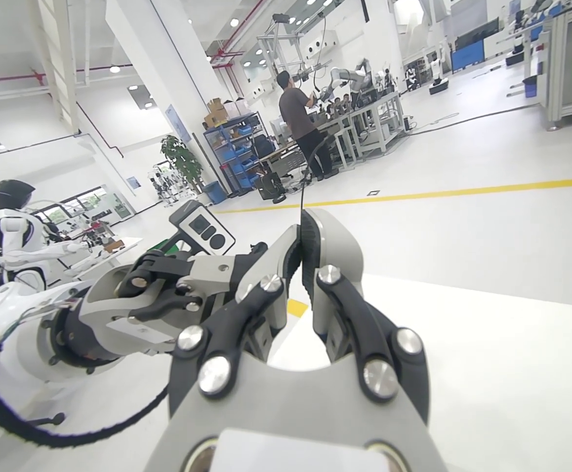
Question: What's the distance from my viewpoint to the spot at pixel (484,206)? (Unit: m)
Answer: Around 1.452 metres.

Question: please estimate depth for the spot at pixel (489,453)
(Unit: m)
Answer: Approximately 0.211 metres.

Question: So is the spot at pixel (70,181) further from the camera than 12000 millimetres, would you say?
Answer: No.

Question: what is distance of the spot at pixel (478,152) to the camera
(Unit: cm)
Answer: Its depth is about 211.4 centimetres.

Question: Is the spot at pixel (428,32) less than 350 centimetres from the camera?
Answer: No.

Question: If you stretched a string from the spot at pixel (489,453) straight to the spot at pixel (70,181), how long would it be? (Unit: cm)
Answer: Just about 794.3 centimetres.

